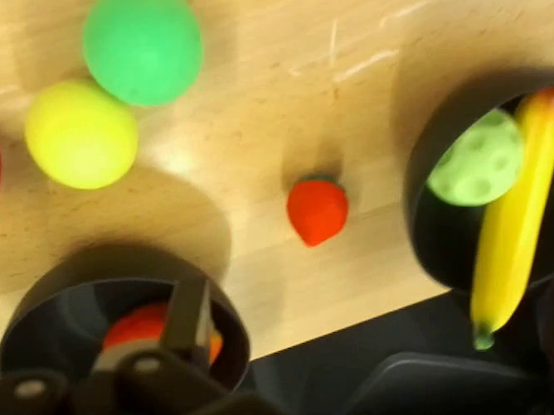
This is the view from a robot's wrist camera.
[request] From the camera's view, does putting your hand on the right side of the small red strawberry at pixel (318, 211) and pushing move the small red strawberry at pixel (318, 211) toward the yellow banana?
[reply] No
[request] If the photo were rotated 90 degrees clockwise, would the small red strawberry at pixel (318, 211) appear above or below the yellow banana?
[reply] Above
